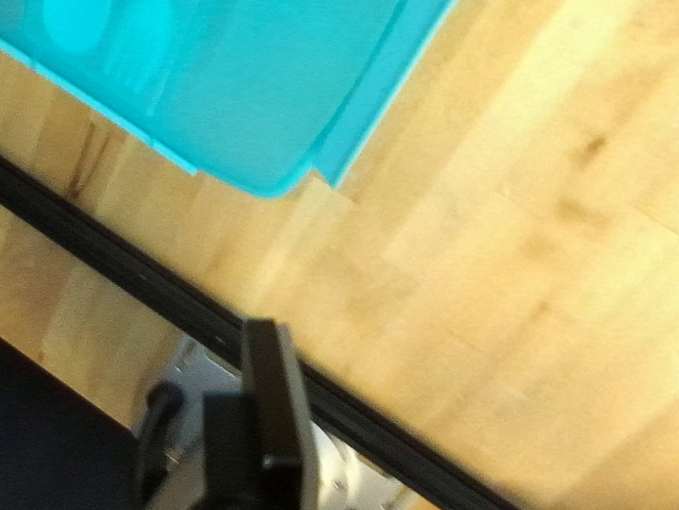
camera to pixel <56, 277> distance pls
Measure in centimetres. No need to be exact. -> 63
closer to camera: pixel <624, 257> or pixel <193, 342>? -> pixel <624, 257>
depth of pixel <482, 463>
Measure in centimetres. No need to be exact. -> 57
Under 70 cm from the camera, pixel <379, 204>? -> Yes
Depth estimate for pixel <205, 158>, please. Measure in centimetres. No need to be exact. -> 45
From where this photo was taken, how far away is pixel <276, 474> in centimetres? No need to be exact. -> 10
Pixel <56, 277> to pixel <276, 474>, how far in centimetres? No need to be exact. -> 57
